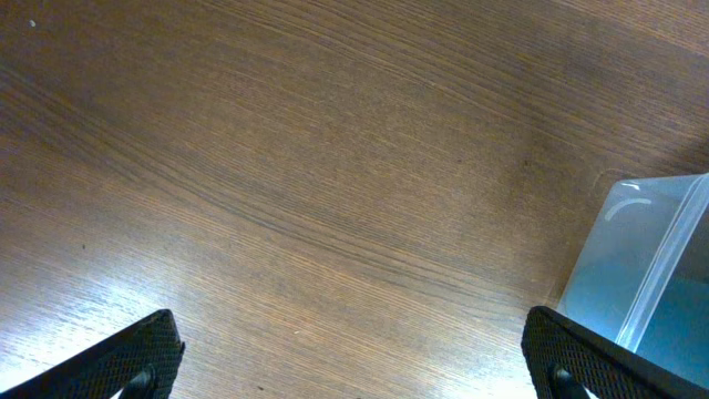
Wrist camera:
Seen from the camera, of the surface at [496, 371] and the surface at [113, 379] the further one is the surface at [496, 371].
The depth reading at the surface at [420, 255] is 31.7 centimeters.
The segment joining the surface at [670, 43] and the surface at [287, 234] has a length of 36.0 centimeters.
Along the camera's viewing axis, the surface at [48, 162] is 32.5 centimeters out.
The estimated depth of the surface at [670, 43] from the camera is 29.6 centimeters.
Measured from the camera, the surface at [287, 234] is 32.0 centimeters away.
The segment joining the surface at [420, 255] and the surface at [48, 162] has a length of 34.8 centimeters.
